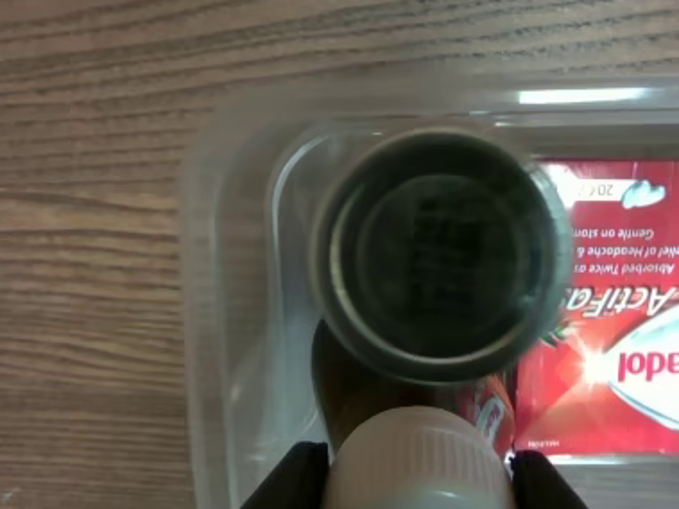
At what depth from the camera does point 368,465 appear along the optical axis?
0.269ft

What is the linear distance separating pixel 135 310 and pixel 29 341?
43 mm

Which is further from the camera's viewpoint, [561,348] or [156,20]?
[156,20]

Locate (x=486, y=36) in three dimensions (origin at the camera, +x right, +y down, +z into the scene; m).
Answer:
(0.048, -0.070, 0.185)

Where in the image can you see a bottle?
(423,251)

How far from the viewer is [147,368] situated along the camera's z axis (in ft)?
0.730

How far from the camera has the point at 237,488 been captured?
0.225 metres

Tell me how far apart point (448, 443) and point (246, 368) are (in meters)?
0.142

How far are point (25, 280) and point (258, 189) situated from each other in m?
0.093

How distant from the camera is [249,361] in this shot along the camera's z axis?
21.6cm

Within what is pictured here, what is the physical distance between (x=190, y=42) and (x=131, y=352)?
0.111 metres

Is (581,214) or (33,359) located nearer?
(581,214)

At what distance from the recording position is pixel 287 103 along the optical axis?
0.653 ft

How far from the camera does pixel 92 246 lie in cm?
21.8

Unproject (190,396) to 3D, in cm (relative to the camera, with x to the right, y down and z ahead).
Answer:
(-5.4, 5.3, 22.2)

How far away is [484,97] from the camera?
18.8cm

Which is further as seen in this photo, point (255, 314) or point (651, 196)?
point (255, 314)

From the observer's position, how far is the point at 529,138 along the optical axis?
18.6cm
